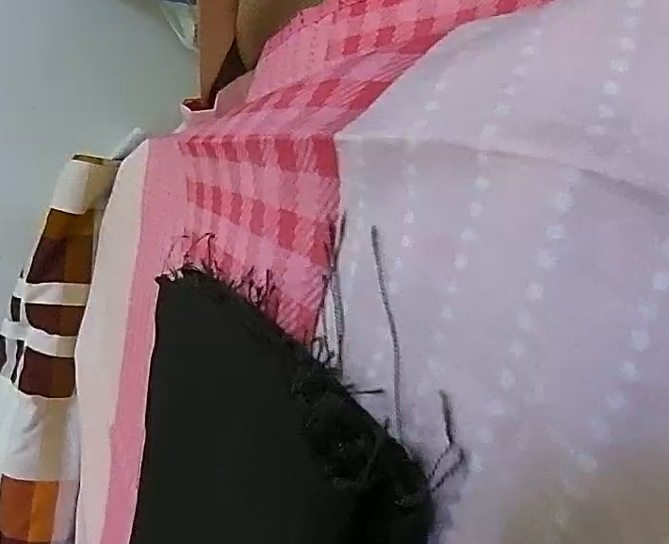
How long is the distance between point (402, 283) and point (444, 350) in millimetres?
20

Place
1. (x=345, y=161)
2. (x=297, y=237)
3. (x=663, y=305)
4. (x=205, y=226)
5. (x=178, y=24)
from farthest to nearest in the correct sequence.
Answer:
(x=178, y=24) > (x=205, y=226) > (x=297, y=237) > (x=345, y=161) > (x=663, y=305)

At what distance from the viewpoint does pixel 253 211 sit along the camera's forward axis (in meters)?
0.209

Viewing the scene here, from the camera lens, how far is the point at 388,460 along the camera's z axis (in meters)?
0.112

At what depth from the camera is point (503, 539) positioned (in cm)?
9.5

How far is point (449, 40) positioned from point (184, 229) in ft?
0.601

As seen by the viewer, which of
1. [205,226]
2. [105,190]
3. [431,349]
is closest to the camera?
[431,349]

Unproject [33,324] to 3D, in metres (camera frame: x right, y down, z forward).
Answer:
(-0.330, 0.046, 0.578)

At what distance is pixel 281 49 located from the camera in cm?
37.0

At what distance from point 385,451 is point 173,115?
71.5 cm

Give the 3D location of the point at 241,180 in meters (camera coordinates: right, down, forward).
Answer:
(-0.035, -0.036, 0.222)

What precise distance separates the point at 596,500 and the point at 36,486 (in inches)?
25.66

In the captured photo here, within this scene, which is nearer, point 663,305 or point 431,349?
point 663,305

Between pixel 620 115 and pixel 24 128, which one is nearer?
pixel 620 115

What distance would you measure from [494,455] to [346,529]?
0.035 meters

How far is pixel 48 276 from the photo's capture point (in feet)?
1.885

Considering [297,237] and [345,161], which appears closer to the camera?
[345,161]

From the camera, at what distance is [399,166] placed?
130 mm

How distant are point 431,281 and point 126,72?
0.710 meters

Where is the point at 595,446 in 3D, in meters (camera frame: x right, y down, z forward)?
(0.044, 0.026, 0.086)

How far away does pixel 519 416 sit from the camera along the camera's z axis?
9.7 cm

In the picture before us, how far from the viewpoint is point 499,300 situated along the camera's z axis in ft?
0.340

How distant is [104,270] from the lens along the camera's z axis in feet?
1.788
